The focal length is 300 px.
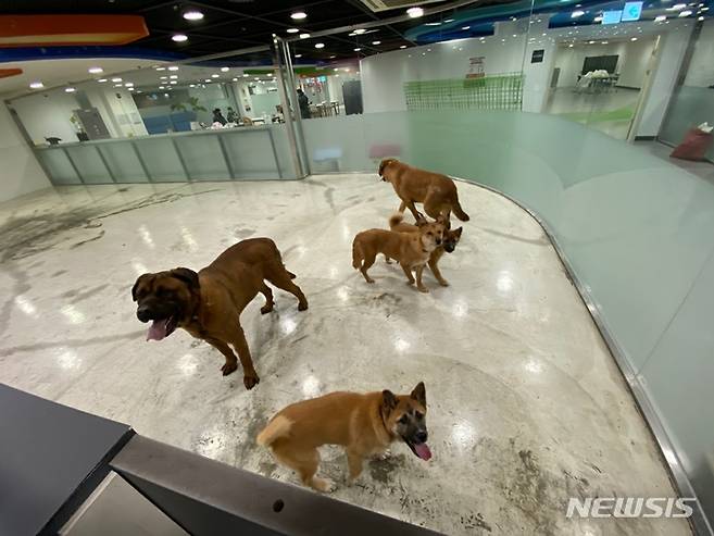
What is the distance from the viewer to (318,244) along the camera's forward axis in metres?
3.86

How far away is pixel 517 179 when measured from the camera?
434 centimetres

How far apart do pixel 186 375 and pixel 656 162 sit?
3.48 meters

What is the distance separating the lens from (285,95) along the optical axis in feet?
19.5

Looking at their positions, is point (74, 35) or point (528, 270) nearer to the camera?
point (528, 270)

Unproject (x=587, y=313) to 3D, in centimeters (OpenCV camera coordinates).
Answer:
(186, 37, 245)

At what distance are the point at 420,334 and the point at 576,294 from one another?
1.49 metres

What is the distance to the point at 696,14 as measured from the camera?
1666 millimetres

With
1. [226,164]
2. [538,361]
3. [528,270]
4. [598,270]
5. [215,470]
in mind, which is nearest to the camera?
[215,470]

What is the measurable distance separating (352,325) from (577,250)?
2245 mm

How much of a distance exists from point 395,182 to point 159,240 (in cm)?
360

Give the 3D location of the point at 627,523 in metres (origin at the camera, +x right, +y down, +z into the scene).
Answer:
(1.21, 1.14, 1.36)

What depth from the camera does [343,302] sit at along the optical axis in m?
2.80

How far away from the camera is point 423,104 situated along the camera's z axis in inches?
214

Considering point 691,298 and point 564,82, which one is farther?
point 564,82

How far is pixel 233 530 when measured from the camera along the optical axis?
0.50 metres

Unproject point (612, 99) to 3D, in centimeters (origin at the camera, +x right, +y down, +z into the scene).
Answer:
(207, -136, 245)

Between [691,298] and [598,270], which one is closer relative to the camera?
[691,298]

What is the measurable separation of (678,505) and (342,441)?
157cm

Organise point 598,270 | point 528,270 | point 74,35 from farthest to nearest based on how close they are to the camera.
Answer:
1. point 74,35
2. point 528,270
3. point 598,270

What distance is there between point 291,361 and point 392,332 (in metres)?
0.81

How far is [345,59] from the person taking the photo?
32.4ft

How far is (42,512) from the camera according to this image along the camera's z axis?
476mm
